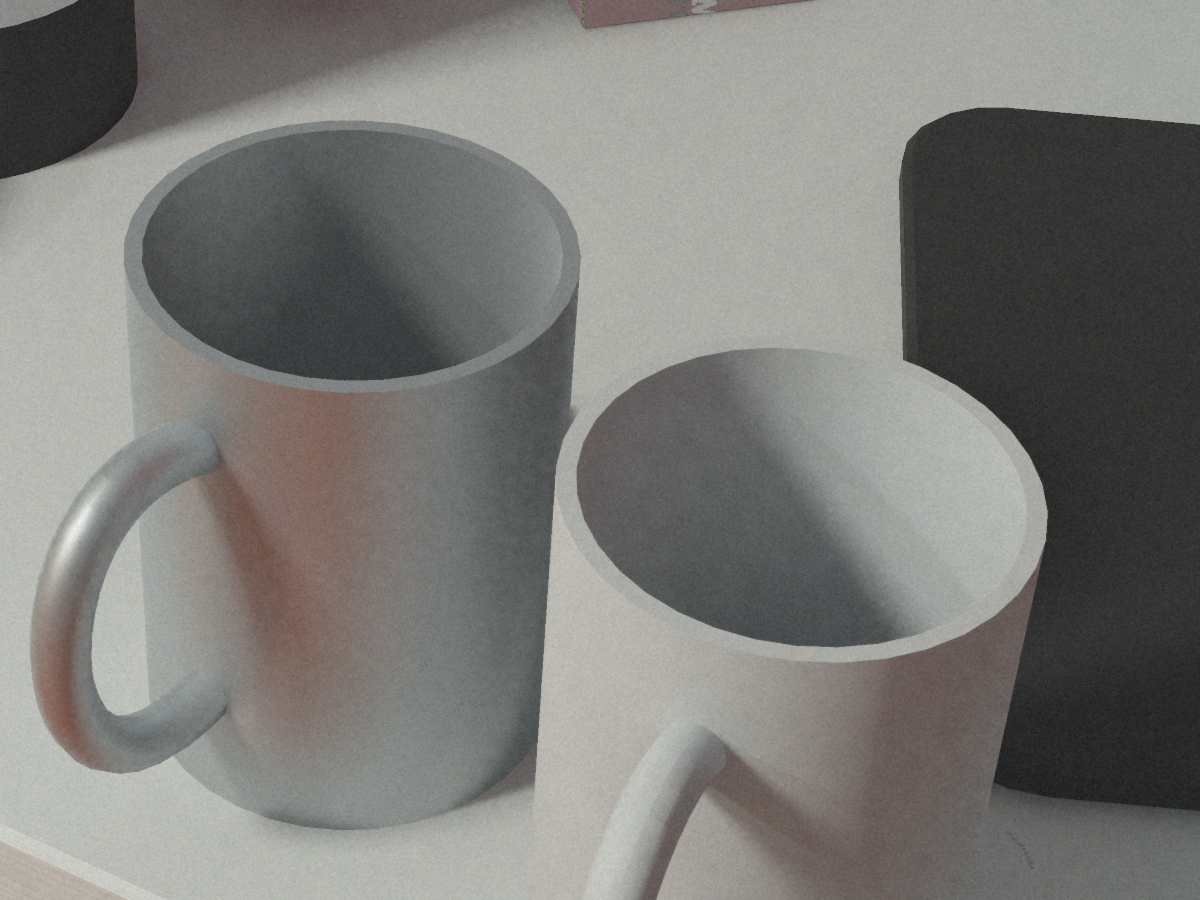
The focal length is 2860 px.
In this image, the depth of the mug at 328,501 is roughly 46.4 centimetres.
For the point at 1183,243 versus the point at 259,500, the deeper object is the point at 1183,243.
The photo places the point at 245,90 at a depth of 69.3 centimetres.
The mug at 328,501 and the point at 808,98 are 27.7 centimetres apart.
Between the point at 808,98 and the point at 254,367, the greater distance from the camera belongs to the point at 808,98.
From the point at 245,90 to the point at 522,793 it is 23.7 centimetres.
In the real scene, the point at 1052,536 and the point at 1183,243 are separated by 11.0 centimetres, point to point.
